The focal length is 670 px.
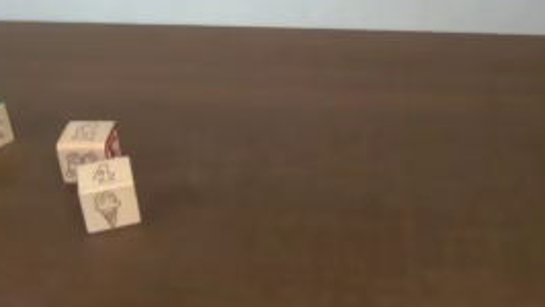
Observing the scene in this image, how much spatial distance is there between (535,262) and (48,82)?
403 mm

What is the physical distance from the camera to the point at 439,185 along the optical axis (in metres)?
0.419

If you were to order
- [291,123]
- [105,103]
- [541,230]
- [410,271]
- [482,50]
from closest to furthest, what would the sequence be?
[410,271], [541,230], [291,123], [105,103], [482,50]

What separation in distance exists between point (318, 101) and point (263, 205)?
135mm

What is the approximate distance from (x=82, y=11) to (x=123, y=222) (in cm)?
33.7

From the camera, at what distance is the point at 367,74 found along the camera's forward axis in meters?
0.549

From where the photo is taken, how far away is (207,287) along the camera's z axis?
0.353m

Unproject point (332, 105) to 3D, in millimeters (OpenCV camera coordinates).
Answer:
(47, -38, 507)

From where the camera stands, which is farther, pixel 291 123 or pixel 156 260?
pixel 291 123

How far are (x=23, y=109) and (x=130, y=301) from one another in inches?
9.45

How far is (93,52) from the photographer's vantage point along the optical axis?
607mm

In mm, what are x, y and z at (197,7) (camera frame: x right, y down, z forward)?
(-72, -143, 639)

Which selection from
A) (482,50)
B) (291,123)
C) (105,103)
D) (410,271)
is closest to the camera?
(410,271)

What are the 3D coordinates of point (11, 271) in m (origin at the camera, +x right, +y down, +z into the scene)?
(-0.140, 0.063, 0.368)

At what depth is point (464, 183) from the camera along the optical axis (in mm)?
420

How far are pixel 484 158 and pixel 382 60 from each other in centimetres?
16.1

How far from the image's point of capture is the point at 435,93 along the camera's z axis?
0.517m

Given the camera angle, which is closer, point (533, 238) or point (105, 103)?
point (533, 238)

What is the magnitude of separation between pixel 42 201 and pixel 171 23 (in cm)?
28.5

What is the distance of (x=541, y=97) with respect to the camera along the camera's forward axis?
50.9cm

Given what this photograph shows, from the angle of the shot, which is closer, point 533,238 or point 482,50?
point 533,238

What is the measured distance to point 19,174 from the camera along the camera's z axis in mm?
446

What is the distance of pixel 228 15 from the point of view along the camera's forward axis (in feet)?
2.100
